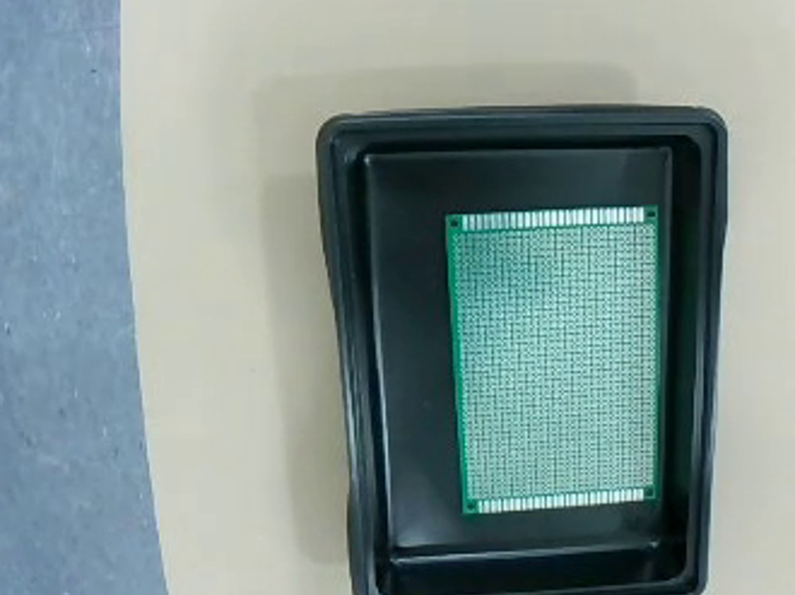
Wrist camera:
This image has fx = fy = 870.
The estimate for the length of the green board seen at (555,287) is 12cm.
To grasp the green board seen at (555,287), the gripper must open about 8cm.
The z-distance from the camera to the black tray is 31cm.
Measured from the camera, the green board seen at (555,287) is 32cm away.
